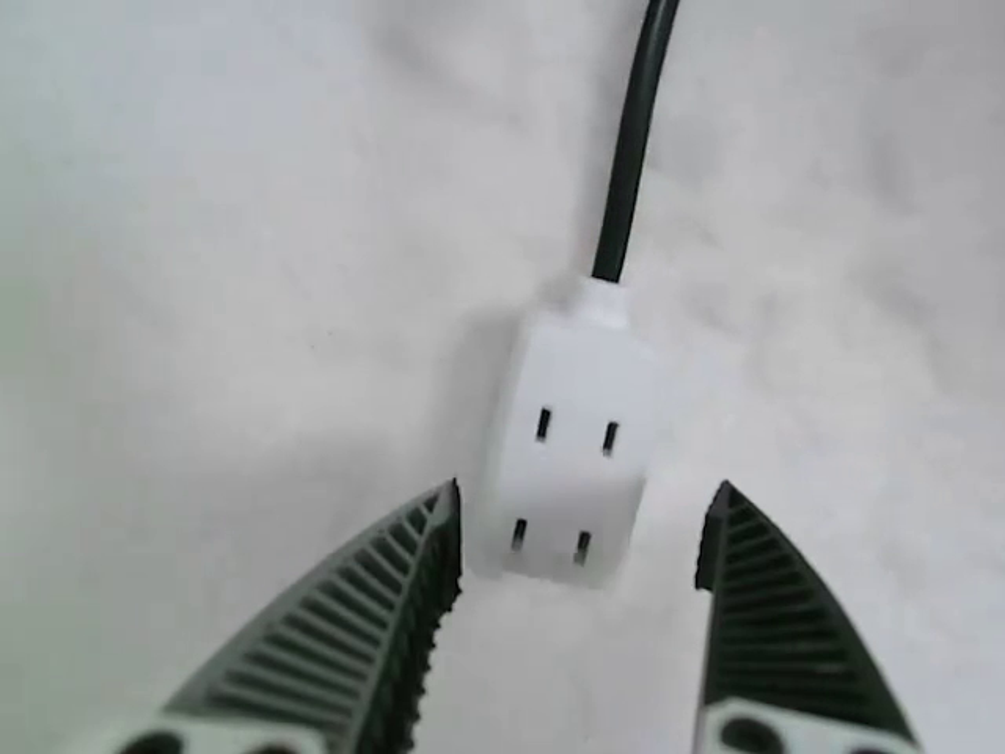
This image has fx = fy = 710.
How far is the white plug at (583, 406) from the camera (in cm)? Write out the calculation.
Physical span: about 5.9 cm
Opposite edges: (535, 575), (618, 285)
Span in the image = sqrt((618 - 535)^2 + (575 - 285)^2) = 302 px
Depth = focal length * physical span / span in the image = 710 * 5.9 / 302 = 13.9 cm
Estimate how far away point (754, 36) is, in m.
0.123
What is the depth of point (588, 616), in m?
0.167
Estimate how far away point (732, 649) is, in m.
0.089
